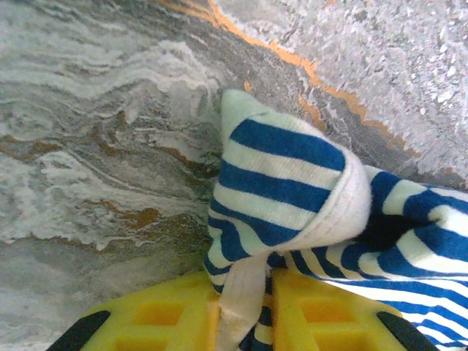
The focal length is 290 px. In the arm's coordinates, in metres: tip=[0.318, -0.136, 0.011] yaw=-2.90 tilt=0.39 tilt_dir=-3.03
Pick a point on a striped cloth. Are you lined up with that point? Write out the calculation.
Striped cloth: at (293, 208)
Where the gripper would land: (241, 283)
Error right in the picture ≈ 0.001 m
Error up in the picture ≈ 0.045 m
Picture right, in the arm's axes = (cos(yaw), sin(yaw)) = (cos(-2.90), sin(-2.90)) = (-0.971, -0.239)
Picture up, in the arm's axes = (-sin(yaw), cos(yaw)) = (0.239, -0.971)
Move = error right * picture right + error up * picture up = 0.001 * (-0.971, -0.239) + 0.045 * (0.239, -0.971) = (0.010, -0.044) m
Target = tip + move = (0.318, -0.136) + (0.010, -0.044) = (0.328, -0.180) m
Length of the move = sqrt(0.010^2 + (-0.044)^2) = 0.045 m
Lined up (within 0.02 m)? 0.045 >= 0.02, so no
